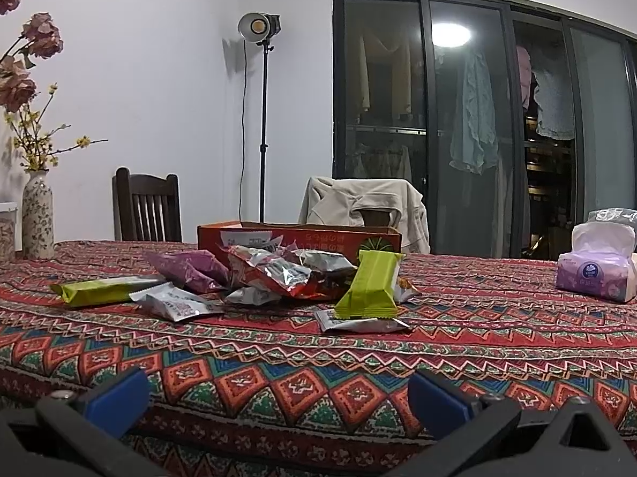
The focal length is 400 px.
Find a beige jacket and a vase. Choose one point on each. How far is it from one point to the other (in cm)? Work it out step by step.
Beige jacket: at (330, 201), depth ~ 158.1 cm
Vase: at (38, 244), depth ~ 71.2 cm
Difference in the image plane ~ 74.1 cm
Depth difference = 158.1 - 71.2 = 86.9 cm
Total distance = sqrt(difference in the image plane**2 + depth difference**2) = sqrt(74.1**2 + 86.9**2) = 114.2 cm
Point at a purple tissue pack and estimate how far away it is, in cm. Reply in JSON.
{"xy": [598, 266], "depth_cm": 46.2}
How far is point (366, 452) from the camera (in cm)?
20.2
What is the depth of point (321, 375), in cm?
24.2
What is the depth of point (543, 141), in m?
2.567
